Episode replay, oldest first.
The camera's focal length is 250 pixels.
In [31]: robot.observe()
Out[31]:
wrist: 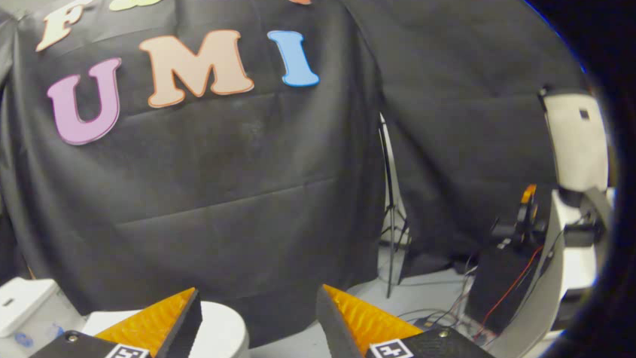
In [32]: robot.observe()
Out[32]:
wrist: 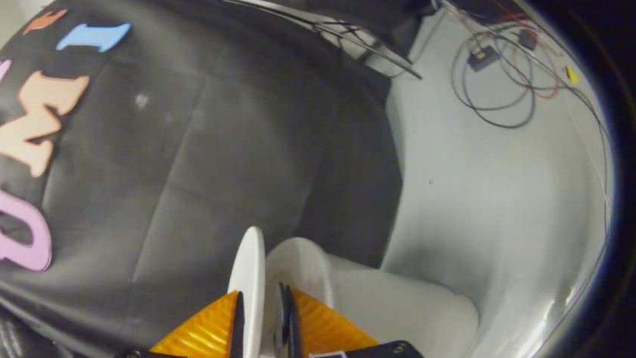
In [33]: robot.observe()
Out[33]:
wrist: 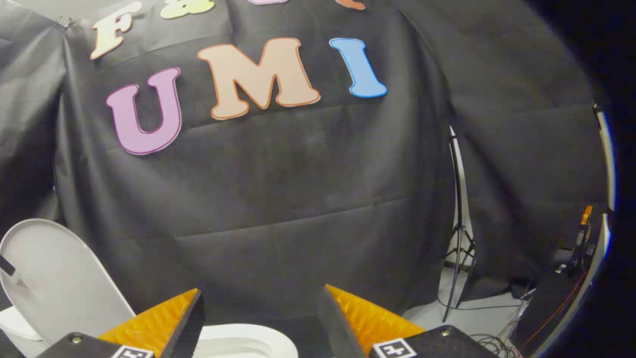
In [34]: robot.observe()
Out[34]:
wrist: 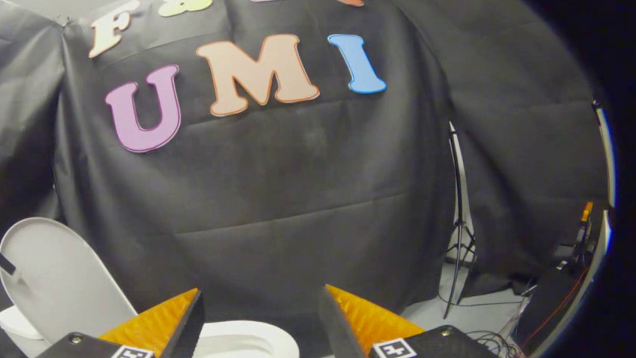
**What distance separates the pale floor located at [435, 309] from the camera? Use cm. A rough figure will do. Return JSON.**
{"value_cm": 102}

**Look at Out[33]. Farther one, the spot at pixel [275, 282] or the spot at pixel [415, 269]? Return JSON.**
{"value": "spot at pixel [415, 269]"}

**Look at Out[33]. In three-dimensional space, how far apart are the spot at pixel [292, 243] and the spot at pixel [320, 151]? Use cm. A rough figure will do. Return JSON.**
{"value_cm": 36}

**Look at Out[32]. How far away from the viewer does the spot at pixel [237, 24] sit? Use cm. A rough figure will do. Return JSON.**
{"value_cm": 72}

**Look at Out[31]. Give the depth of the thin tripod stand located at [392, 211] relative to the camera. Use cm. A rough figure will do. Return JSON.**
{"value_cm": 127}

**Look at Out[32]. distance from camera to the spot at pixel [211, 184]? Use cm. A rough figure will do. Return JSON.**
{"value_cm": 65}

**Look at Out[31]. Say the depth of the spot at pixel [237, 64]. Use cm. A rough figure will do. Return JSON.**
{"value_cm": 80}

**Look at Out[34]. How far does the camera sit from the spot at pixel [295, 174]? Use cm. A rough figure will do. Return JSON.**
{"value_cm": 81}

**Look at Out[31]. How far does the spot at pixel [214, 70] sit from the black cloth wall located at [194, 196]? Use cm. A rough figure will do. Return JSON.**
{"value_cm": 53}

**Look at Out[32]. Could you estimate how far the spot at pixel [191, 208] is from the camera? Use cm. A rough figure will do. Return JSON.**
{"value_cm": 62}

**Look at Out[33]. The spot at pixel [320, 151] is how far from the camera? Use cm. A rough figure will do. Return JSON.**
{"value_cm": 83}

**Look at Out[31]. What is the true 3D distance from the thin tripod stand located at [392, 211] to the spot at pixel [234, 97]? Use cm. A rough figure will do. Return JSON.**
{"value_cm": 98}

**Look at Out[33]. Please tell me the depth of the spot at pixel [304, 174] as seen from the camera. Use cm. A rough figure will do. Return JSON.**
{"value_cm": 81}

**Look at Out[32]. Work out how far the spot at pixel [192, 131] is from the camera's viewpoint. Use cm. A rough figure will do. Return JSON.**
{"value_cm": 63}

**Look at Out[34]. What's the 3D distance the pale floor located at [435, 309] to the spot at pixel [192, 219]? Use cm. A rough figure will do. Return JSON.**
{"value_cm": 127}

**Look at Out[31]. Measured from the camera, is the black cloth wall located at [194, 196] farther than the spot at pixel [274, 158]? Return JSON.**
{"value": false}

